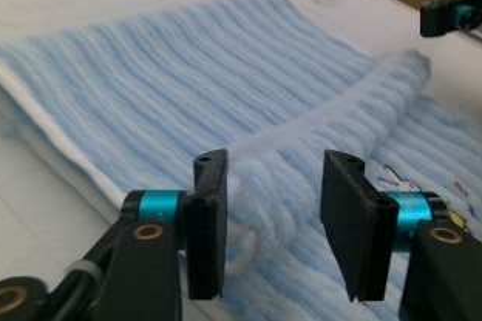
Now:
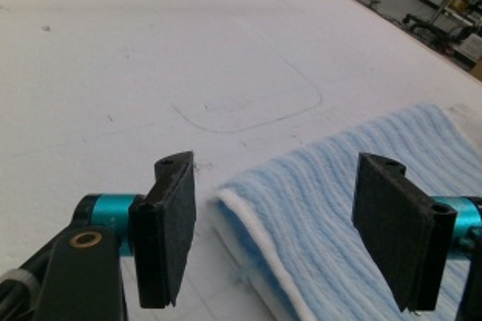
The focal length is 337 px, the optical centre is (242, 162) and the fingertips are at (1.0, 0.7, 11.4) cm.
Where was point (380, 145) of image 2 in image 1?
[202, 22]
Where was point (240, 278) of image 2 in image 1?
[10, 132]
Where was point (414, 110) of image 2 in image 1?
out of view
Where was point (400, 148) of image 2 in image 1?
[228, 23]
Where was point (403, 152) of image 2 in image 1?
[232, 26]
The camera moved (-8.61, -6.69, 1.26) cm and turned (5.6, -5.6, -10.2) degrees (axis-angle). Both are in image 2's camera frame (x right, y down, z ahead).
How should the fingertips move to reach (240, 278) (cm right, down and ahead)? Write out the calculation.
Match in image 1: (10, 132)
Lens distortion: small
Without the rotation = (10, 132) rotated by (-5.6, 5.6, 10.2) degrees = (63, 131)
Parallax in x = 63 - 240 = -177 px
Pixels from centre = 63 - 242 = -179 px
Depth = (focal length * move right - pixels from centre * move ahead) / parallax = (337 * (-8.61) - (-179) * 1.26) / (-177) = (-2901.57 - (-225.54)) / (-177) = -2676.03 / (-177) = 15.1 cm
Right of the camera = (x - centre x) * depth / focal length = (240 - 242) * 15.1 / 337 = -0.1 cm
Down from the camera = (y - centre y) * depth / focal length = (278 - 162) * 15.1 / 337 = 5.2 cm
From the fingertips = (right, down, depth) - fingertips = (-0.1, 5.2, 15.1) - (1.0, 0.7, 11.4) = (-1.1, 4.5, 3.7) cm
Would closing now pinch that exact spot? no
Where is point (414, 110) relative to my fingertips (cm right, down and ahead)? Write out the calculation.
Match in image 1: out of view, so can't triangulate
Estimated depth ≈ 29.3 cm
Right of the camera = (x - centre x) * depth / focal length = (414 - 242) * 29.3 / 337 = 15.0 cm
Down from the camera = (y - centre y) * depth / focal length = (110 - 162) * 29.3 / 337 = -4.5 cm
From the fingertips = (right, down, depth) - fingertips = (15.0, -4.5, 29.3) - (1.0, 0.7, 11.4) = (14.0, -5.2, 17.9) cm
Would closing now pinch that exact spot? no
